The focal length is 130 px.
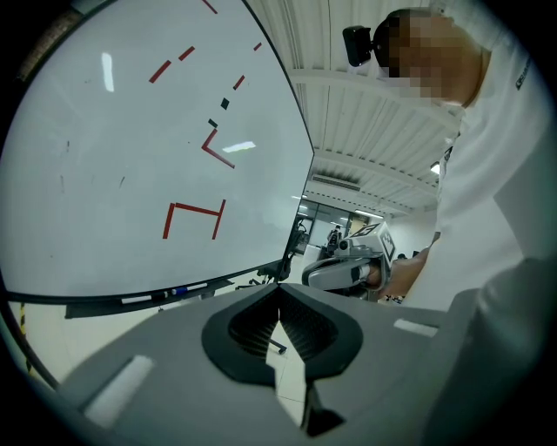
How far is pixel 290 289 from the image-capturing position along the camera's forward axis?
0.098 metres

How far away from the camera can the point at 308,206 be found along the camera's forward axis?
174.40 inches

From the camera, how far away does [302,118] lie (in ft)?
2.108

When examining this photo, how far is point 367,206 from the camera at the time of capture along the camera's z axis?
406.7 centimetres

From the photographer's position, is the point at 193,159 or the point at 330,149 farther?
the point at 330,149

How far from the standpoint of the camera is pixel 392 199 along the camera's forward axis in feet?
10.882

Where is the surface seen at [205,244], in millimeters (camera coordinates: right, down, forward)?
(-209, 66, 342)

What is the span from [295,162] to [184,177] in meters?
0.612

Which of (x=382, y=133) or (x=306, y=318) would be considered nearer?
(x=306, y=318)

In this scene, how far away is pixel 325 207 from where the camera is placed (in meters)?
4.376

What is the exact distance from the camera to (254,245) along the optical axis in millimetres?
571

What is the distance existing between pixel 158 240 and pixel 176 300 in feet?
0.498

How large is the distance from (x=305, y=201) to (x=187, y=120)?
441.4cm

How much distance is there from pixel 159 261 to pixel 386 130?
264.9 centimetres

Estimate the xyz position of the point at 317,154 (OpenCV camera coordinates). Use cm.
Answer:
(81.9, -143.9, 259.3)

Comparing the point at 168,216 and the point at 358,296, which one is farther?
the point at 168,216

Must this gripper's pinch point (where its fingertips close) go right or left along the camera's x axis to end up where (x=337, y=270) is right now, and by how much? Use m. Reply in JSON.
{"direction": "right", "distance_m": 0.068}

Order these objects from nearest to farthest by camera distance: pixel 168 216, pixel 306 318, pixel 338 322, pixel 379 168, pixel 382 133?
1. pixel 338 322
2. pixel 306 318
3. pixel 168 216
4. pixel 382 133
5. pixel 379 168

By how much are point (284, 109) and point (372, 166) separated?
271.0 cm

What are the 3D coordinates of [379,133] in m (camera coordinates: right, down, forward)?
(1.563, -1.374, 1.529)

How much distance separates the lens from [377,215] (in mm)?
4136

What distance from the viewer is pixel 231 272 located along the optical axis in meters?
0.474

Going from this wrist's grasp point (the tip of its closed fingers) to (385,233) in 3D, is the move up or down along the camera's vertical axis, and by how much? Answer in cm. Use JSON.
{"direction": "up", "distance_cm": 3.1}

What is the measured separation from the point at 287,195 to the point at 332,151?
2425 millimetres

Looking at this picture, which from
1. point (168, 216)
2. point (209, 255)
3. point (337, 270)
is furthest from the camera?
point (209, 255)

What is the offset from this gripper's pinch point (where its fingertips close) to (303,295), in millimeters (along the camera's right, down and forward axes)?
(9, -1, -26)

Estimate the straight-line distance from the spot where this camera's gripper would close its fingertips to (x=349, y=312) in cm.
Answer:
6.3
